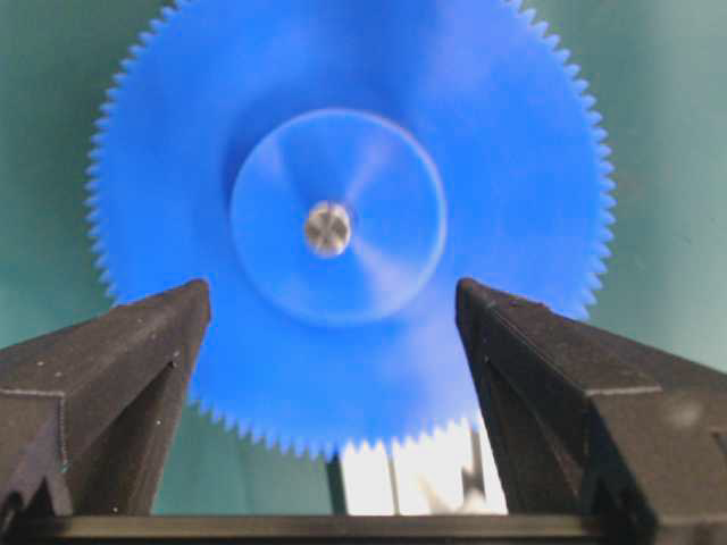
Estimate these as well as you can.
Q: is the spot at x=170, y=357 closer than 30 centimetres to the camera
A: Yes
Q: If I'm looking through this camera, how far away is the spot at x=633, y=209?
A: It's 25.0 centimetres away.
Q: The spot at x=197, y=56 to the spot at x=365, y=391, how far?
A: Around 10.8 centimetres, point to point.
